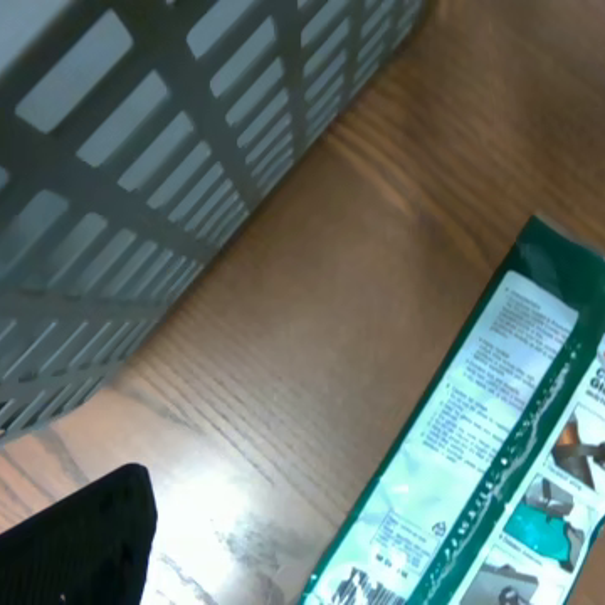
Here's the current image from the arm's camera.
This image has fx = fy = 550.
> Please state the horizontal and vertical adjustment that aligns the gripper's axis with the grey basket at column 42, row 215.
7.8 centimetres to the left and 3.5 centimetres up in the gripper frame.
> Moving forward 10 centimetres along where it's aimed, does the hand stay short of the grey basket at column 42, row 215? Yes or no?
no
